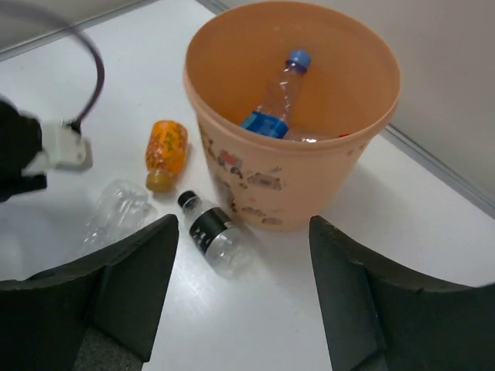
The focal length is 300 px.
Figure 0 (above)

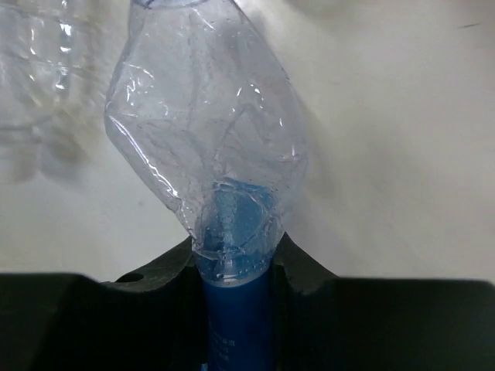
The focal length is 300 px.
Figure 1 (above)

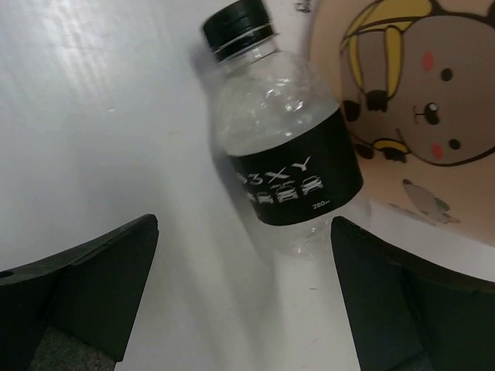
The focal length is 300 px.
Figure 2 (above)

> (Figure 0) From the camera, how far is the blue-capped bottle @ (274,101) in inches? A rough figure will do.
17 in.
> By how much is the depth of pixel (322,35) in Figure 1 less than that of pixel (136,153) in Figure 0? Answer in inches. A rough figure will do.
15 in.
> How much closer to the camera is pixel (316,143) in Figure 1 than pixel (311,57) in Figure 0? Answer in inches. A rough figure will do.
10 in.
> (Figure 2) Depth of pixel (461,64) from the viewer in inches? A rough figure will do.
4 in.
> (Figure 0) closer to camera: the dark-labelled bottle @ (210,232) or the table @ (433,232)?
The dark-labelled bottle.
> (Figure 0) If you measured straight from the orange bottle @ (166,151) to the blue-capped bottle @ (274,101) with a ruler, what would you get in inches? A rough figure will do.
8 in.
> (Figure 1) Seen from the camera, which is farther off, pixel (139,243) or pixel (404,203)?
Pixel (139,243).
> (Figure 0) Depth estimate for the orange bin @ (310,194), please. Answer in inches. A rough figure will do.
14 in.
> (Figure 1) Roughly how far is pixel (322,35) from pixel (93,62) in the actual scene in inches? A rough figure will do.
5 in.
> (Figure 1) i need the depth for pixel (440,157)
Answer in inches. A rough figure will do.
7 in.
